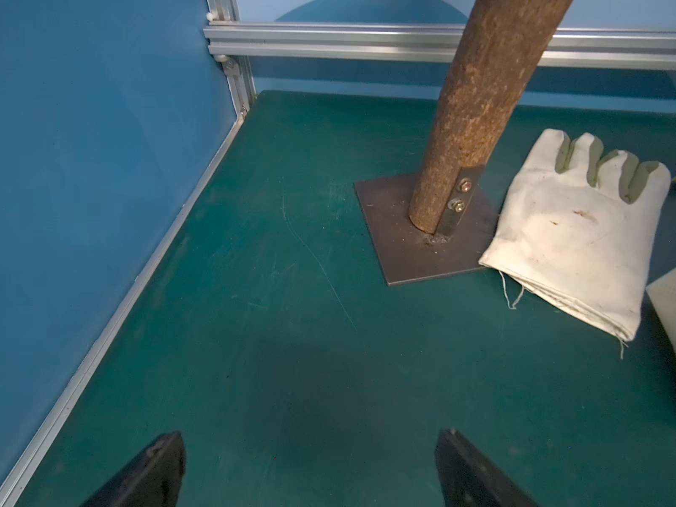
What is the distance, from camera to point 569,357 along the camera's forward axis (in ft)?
0.789

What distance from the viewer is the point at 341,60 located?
1.498 ft

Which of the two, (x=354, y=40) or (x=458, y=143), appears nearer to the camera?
(x=458, y=143)

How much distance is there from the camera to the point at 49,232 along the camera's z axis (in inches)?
9.19

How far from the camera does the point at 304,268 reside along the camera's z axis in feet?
0.936

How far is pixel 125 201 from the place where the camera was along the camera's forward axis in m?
0.307

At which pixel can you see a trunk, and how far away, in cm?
(478, 96), 20.5 cm

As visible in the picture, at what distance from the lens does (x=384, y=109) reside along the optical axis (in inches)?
17.62

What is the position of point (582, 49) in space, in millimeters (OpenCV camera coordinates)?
(293, -230, 396)

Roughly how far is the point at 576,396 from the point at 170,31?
0.539 meters

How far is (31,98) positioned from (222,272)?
7.84 inches

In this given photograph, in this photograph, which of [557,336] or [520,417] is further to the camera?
[557,336]

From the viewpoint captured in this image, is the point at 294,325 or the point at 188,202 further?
the point at 188,202

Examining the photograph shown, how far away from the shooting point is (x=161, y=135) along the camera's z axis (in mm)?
354

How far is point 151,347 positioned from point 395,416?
8.53 inches

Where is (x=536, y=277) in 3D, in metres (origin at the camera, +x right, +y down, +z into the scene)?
(0.174, 0.021, 0.270)

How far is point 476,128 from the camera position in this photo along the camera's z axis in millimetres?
221

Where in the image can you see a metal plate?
(407, 250)

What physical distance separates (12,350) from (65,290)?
0.059 metres
